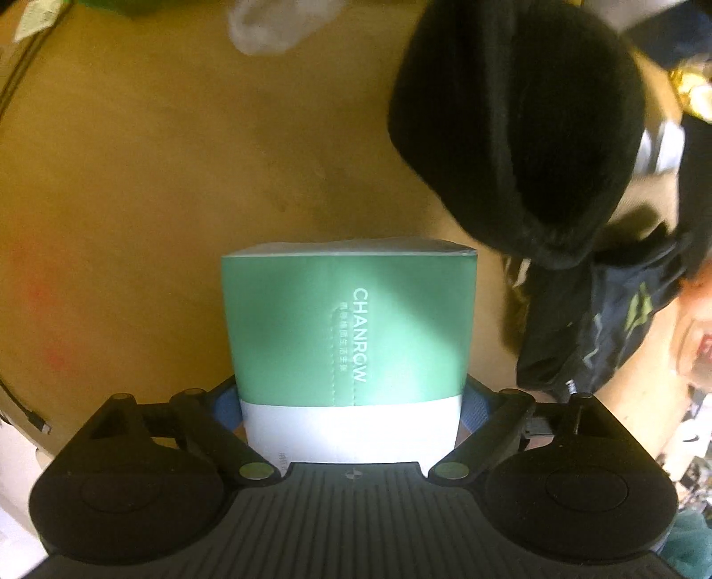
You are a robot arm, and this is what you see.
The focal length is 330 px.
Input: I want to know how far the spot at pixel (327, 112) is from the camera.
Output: around 14.2 cm
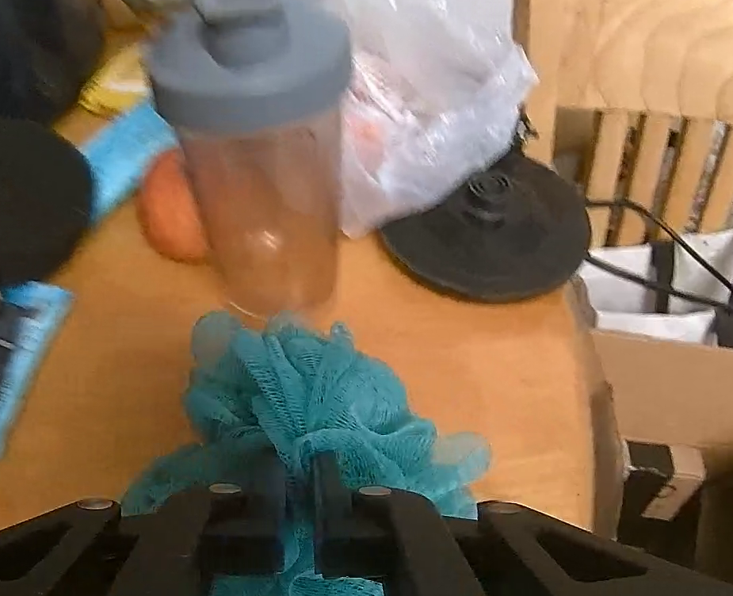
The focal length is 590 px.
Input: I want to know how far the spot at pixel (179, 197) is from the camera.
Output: around 33.5 cm
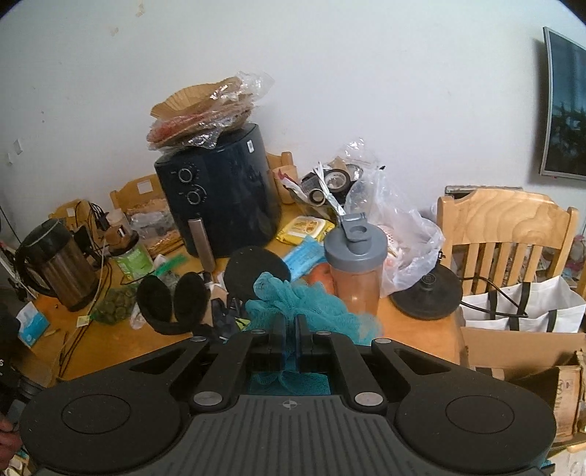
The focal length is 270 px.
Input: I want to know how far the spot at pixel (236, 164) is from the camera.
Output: around 53.5 cm
